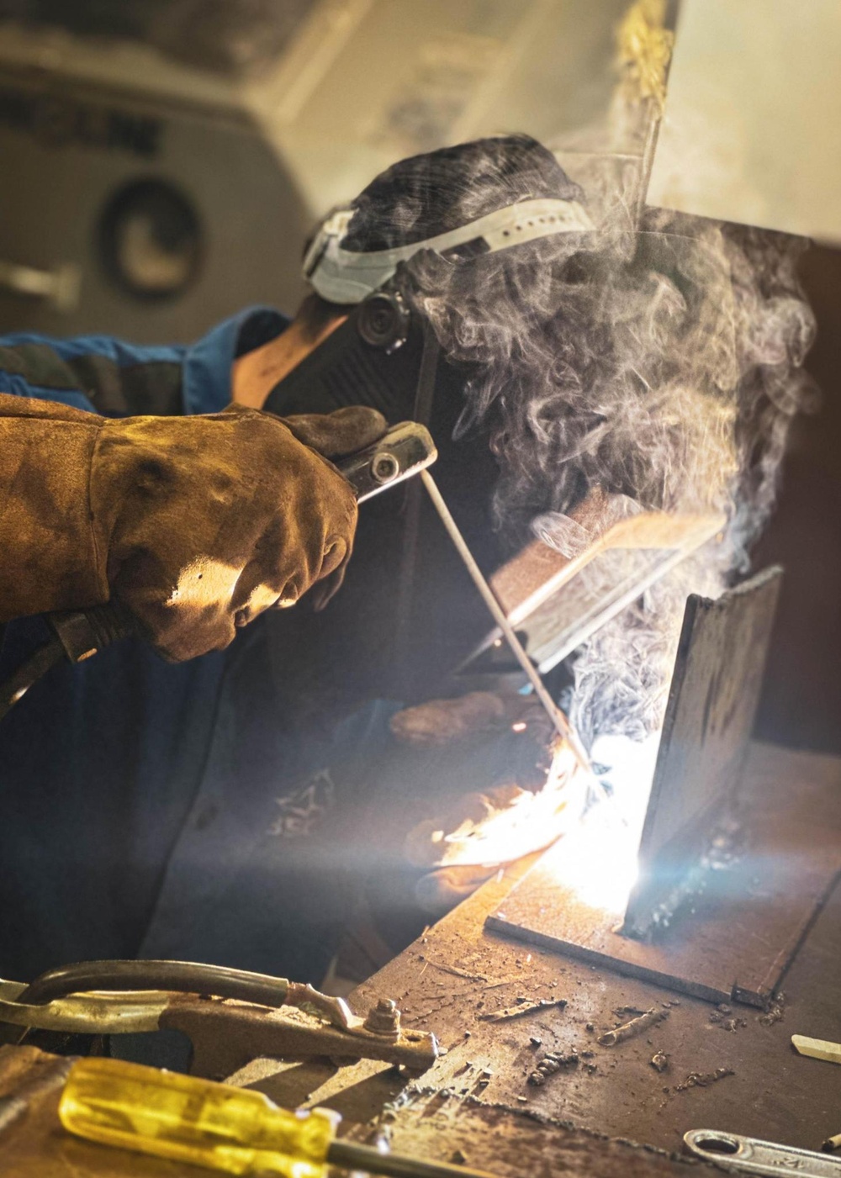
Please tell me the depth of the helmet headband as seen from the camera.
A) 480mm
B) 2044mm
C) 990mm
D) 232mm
C

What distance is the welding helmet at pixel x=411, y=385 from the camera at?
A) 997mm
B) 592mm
A

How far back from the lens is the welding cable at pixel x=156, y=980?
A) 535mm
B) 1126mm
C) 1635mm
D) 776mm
D

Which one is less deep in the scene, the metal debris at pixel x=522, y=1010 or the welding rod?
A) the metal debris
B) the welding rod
A

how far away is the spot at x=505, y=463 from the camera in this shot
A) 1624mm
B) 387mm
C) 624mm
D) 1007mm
D

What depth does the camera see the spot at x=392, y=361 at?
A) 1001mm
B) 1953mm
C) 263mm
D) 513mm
A

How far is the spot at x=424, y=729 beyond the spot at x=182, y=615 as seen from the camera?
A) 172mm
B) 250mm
B

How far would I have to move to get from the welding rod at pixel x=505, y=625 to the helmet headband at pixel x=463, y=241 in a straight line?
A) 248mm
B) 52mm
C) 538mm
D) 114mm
A

